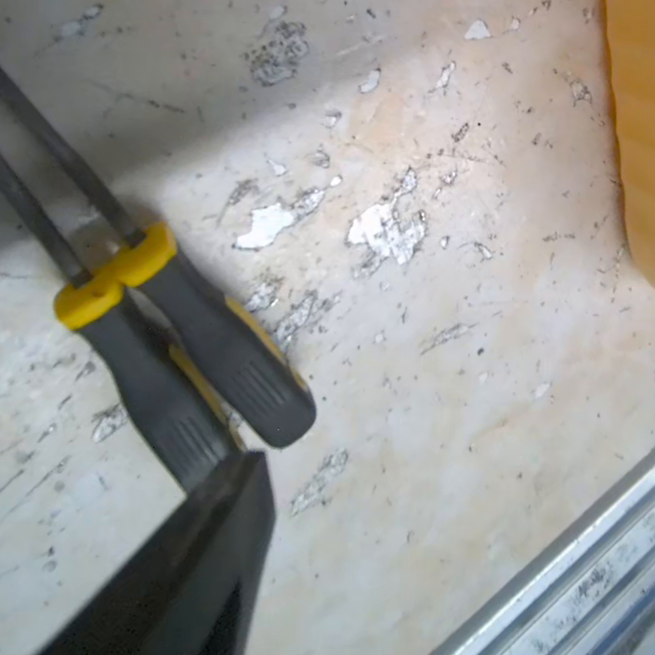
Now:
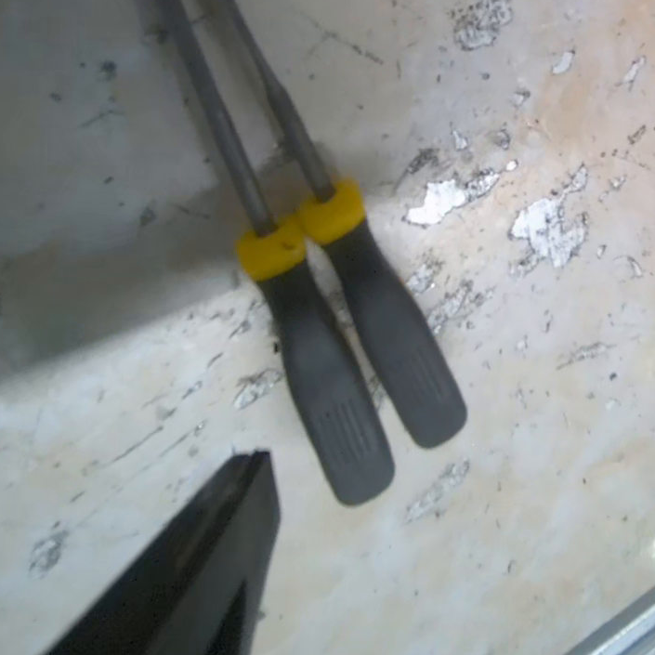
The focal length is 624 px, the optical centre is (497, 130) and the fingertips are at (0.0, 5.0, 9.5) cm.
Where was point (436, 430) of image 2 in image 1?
[286, 430]
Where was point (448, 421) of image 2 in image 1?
[296, 420]
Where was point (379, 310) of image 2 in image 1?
[205, 334]
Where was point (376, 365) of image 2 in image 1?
[214, 383]
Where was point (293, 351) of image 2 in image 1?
[125, 385]
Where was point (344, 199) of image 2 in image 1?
[153, 241]
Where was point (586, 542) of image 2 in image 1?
[484, 502]
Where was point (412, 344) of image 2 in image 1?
[243, 358]
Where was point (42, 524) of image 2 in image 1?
out of view
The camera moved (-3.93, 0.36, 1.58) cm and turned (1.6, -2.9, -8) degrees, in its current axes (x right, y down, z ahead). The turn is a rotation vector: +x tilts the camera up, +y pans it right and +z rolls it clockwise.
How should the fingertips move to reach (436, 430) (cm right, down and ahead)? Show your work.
In image 1: (286, 430)
Lens distortion: small
Corrected for the turn = (286, 430) rotated by (-1.6, 2.9, 8) degrees = (278, 416)
Disparity in x = 278 − 436 = -158 px
Pixels from centre = 278 − 497 = -219 px
Depth = (focal length × move right − pixels from centre × move ahead) / disparity = (624 × (-3.93) − (-219) × 1.58) / (-158) = (-2452.32 − (-346.02)) / (-158) = -2106.3 / (-158) = 13.3 cm
Right of the camera ≈ -1.3 cm
Down from the camera ≈ 6.0 cm
From the fingertips = (right, down, depth) − fingertips = (-1.3, 6.0, 13.3) − (0.0, 5.0, 9.5) = (-1.3, 1.0, 3.8) cm
Between the fingers? no
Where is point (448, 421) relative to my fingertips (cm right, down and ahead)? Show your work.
In image 1: (296, 420)
Lens distortion: small
Corrected for the turn = (296, 420) rotated by (-1.6, 2.9, 8) degrees = (289, 408)
Disparity in x = 289 − 448 = -159 px
Pixels from centre = 289 − 497 = -208 px
Depth = (focal length × move right − pixels from centre × move ahead) / disparity = (624 × (-3.93) − (-208) × 1.58) / (-159) = (-2452.32 − (-328.64)) / (-159) = -2123.68 / (-159) = 13.4 cm
Right of the camera ≈ -1.0 cm
Down from the camera ≈ 5.8 cm
From the fingertips = (right, down, depth) − fingertips = (-1.0, 5.8, 13.4) − (0.0, 5.0, 9.5) = (-1.0, 0.8, 3.9) cm
Between the fingers? no
